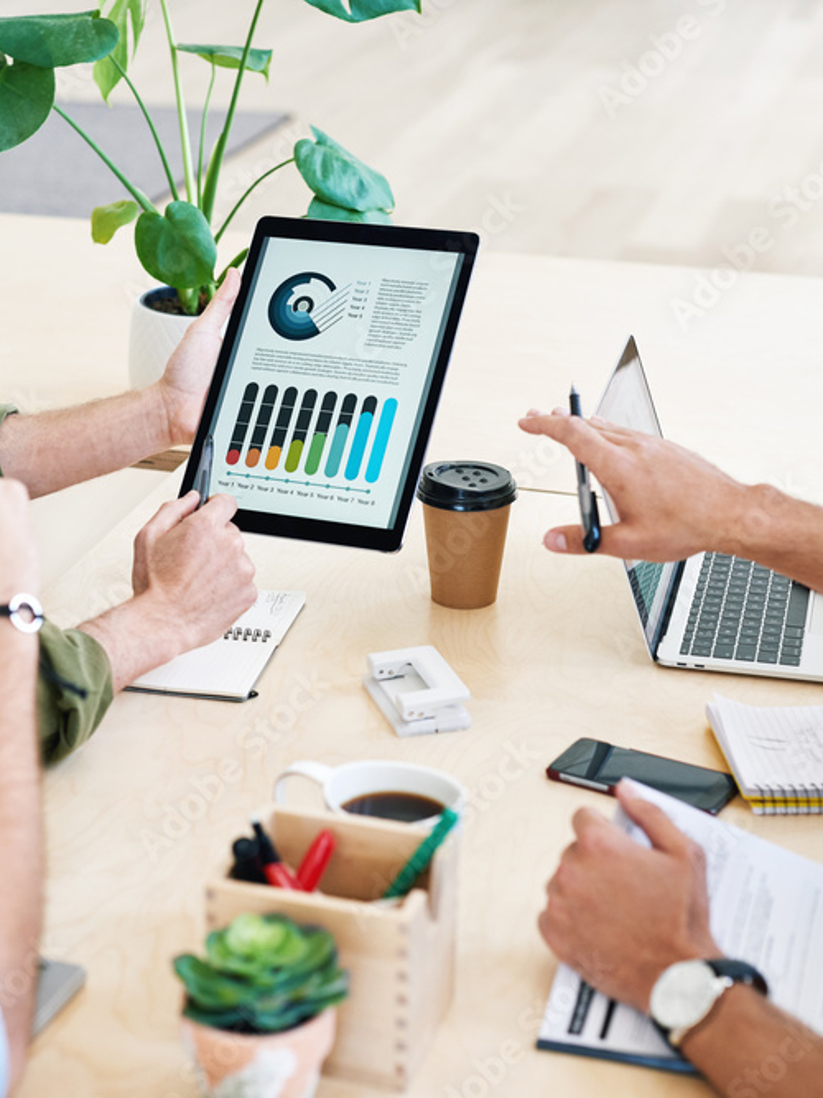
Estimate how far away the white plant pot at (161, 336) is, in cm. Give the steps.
Edges: (176, 292), (128, 376)
Physical size across the line of sight ≈ 13.4 cm
Size in pixels = sqrt((176 - 128)^2 + (376 - 292)^2) = 97 px
Focal length ≈ 1470 px
Distance from the camera = focal length * physical size / size in pixels = 1470 * 13.4 / 97 = 203.1 cm
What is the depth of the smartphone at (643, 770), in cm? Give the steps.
Edges: (559, 755), (731, 800)
Physical size across the line of sight ≈ 14.5 cm
Size in pixels = sqrt((731 - 559)^2 + (800 - 755)^2) = 178 px
Distance from the camera = focal length * physical size / size in pixels = 1470 * 14.5 / 178 = 119.7 cm
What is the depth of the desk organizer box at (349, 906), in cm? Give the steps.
Edges: (331, 813), (331, 1077)
Physical size across the line of sight ≈ 15.7 cm
Size in pixels = 1077 - 813 = 264 px
Distance from the camera = focal length * physical size / size in pixels = 1470 * 15.7 / 264 = 87.4 cm
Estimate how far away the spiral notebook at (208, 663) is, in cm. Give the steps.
Edges: (161, 692), (304, 593)
Physical size across the line of sight ≈ 16.5 cm
Size in pixels = sqrt((304 - 161)^2 + (692 - 593)^2) = 174 px
Distance from the camera = focal length * physical size / size in pixels = 1470 * 16.5 / 174 = 139.4 cm
